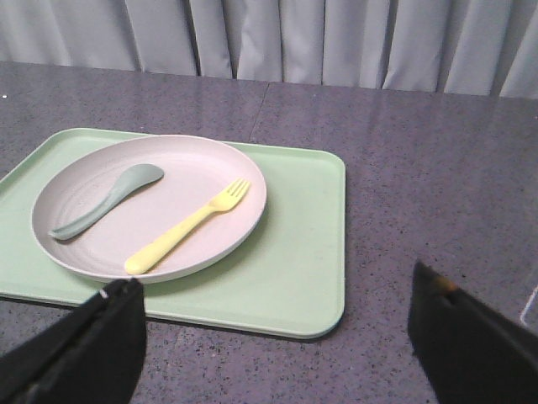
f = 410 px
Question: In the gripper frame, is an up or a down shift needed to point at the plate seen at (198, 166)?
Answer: Down.

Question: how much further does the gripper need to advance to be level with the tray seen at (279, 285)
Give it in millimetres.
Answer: About 210 mm.

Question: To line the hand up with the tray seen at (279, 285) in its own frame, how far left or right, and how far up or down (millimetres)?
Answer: Right 7 mm and down 131 mm.

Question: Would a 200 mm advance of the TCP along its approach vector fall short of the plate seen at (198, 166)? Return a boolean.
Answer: True

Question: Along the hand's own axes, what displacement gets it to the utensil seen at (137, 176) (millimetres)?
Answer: Left 147 mm, down 73 mm and forward 334 mm.

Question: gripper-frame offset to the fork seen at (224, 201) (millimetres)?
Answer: Left 50 mm, down 93 mm and forward 312 mm.

